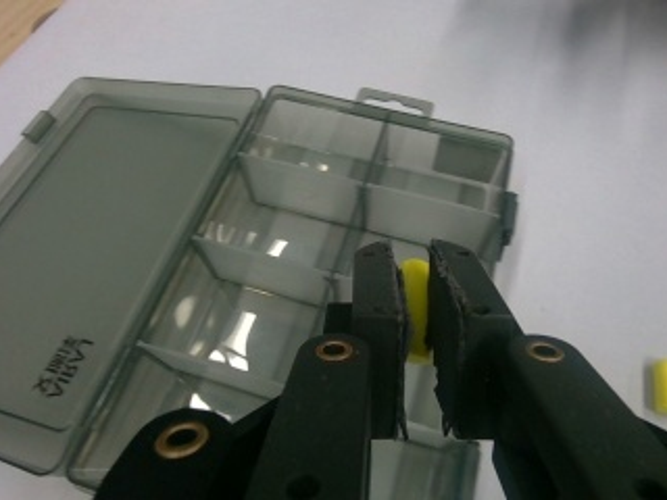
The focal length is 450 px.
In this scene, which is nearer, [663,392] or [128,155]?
[663,392]

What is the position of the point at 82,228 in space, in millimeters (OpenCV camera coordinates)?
(-137, -12, 259)

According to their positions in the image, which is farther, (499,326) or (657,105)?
(657,105)

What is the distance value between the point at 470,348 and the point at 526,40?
32.3 centimetres

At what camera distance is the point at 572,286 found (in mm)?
228

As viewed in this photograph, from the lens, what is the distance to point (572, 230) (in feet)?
0.799

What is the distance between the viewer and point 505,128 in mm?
282

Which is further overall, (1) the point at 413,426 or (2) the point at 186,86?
(2) the point at 186,86

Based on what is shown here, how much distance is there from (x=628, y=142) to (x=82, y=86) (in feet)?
1.154

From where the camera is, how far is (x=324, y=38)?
1.088 ft

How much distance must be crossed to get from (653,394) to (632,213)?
103mm

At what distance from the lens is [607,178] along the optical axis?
0.259 m

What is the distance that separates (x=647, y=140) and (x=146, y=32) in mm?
356

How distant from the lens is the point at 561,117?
0.932ft

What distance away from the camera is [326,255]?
0.242 meters

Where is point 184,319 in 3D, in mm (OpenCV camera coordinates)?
(-72, 34, 228)

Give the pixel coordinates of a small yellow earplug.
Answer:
[413,309]

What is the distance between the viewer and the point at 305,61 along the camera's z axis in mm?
321
